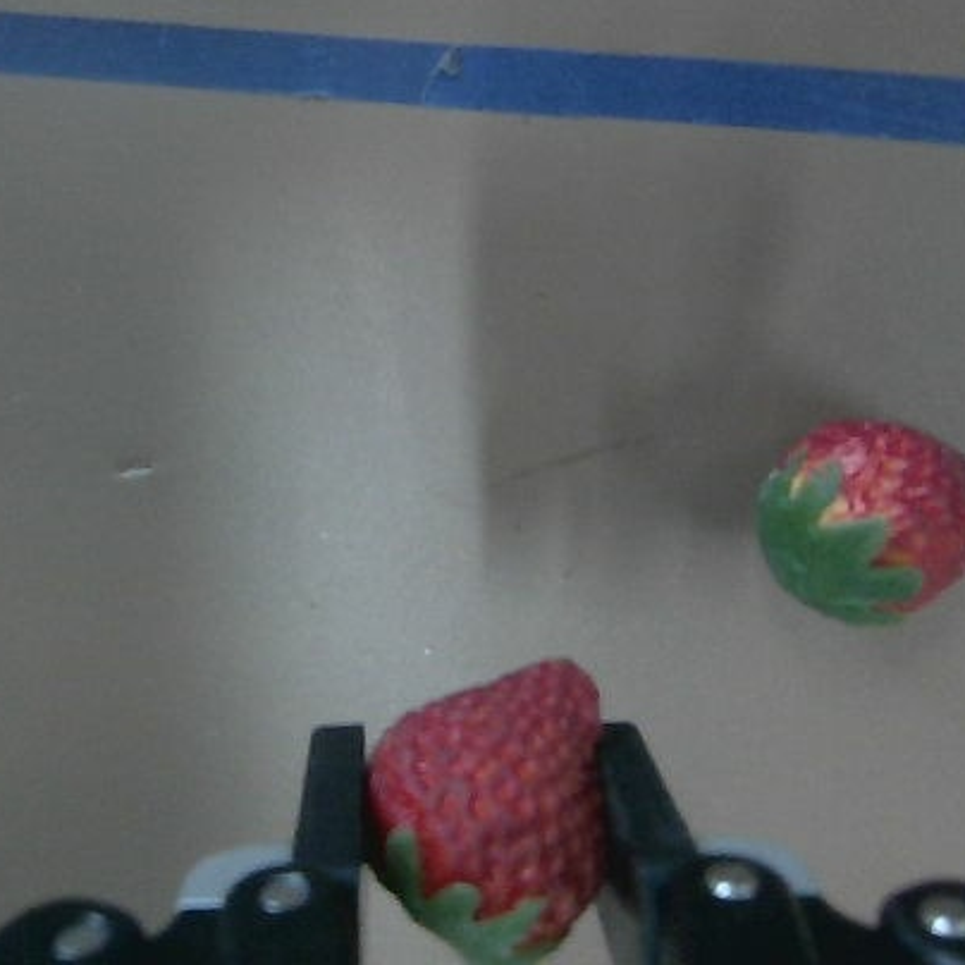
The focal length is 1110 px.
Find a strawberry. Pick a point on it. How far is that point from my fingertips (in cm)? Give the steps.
Where the fingertips would meet: at (475, 794), depth ≈ 16.0 cm
Strawberry: at (873, 509), depth ≈ 15.9 cm
Ahead = object depth - fingertip depth = 15.9 - 16.0 = -0.1 cm
Right of the fingertips ≈ 5.7 cm
Down from the fingertips ≈ -4.1 cm
Distance = sqrt(ahead^2 + right^2 + down^2) = sqrt((-0.1)^2 + 5.7^2 + (-4.1)^2) = 7.0 cm
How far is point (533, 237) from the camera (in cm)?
18.1
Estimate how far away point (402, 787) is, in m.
0.146
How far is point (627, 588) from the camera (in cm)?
19.5
